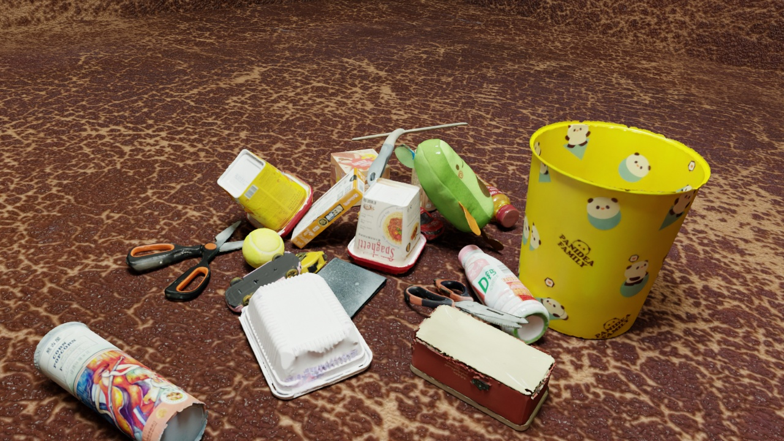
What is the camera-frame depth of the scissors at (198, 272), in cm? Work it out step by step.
Opposite edges: (132, 269), (243, 241)
True span across the view ≈ 18.5 cm
Span in pixels = √((243 - 132)² + (269 - 241)²) = 114 px
Focal length ≈ 560 px
Distance from the camera = focal length × true span / span in pixels = 560 × 18.5 / 114 = 90.9 cm
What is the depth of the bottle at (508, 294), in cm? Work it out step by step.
Opposite edges: (460, 249), (541, 337)
True span across the view ≈ 17.8 cm
Span in pixels = √((541 - 460)² + (337 - 249)²) = 120 px
Distance from the camera = focal length × true span / span in pixels = 560 × 17.8 / 120 = 83.1 cm
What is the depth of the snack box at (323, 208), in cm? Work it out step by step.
Opposite edges: (291, 242), (364, 178)
True span across the view ≈ 16.3 cm
Span in pixels = √((364 - 291)² + (242 - 178)²) = 97 px
Distance from the camera = focal length × true span / span in pixels = 560 × 16.3 / 97 = 94.1 cm
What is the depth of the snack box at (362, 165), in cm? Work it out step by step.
Opposite edges: (330, 173), (389, 166)
True span across the view ≈ 11.7 cm
Span in pixels = √((389 - 330)² + (173 - 166)²) = 59 px
Distance from the camera = focal length × true span / span in pixels = 560 × 11.7 / 59 = 111.1 cm
